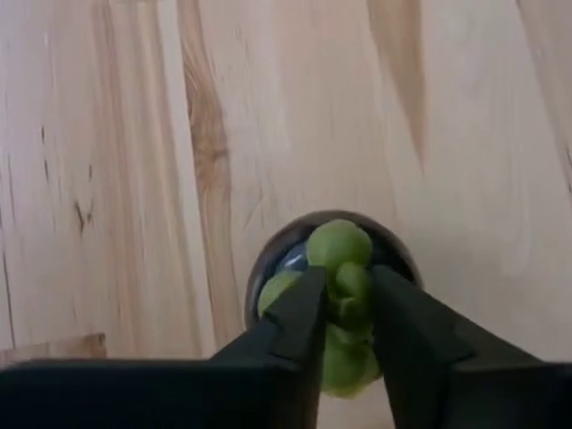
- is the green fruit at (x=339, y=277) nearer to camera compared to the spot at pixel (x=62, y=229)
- Yes.
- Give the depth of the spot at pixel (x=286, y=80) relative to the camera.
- 186 millimeters.
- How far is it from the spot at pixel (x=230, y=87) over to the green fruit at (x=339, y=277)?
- 122 millimeters.
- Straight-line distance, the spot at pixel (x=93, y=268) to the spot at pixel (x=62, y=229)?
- 22 millimeters.
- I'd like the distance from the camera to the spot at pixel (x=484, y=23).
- 195 millimeters.
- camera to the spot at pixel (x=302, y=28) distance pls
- 191 millimeters.
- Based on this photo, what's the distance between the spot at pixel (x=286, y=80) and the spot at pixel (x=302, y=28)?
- 30 millimeters.
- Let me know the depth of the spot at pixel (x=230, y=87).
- 185 millimeters.
